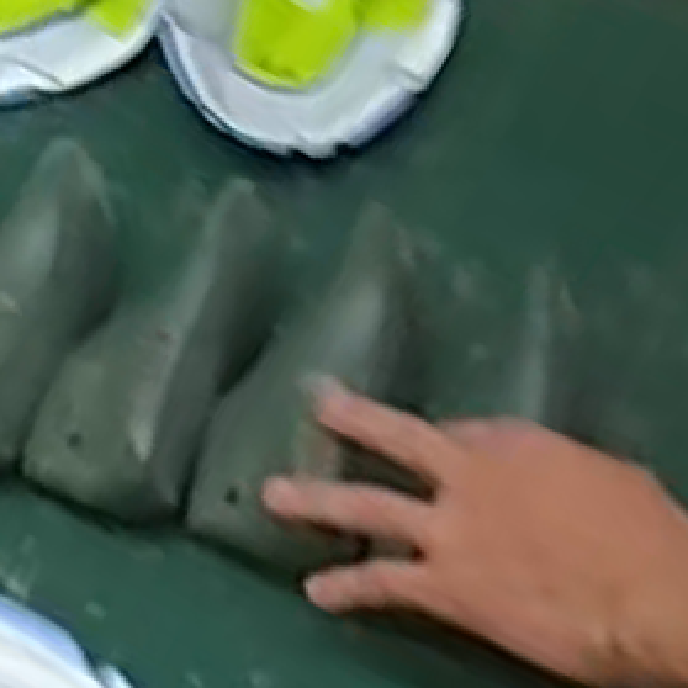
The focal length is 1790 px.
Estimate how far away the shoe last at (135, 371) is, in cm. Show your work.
Endpoints: (250, 181), (86, 509)
Actual size ≈ 16.6 cm
Apparent size = √((250 - 86)² + (509 - 181)²) = 367 px
Distance = focal length × actual size / apparent size = 1790 × 16.6 / 367 = 81.0 cm
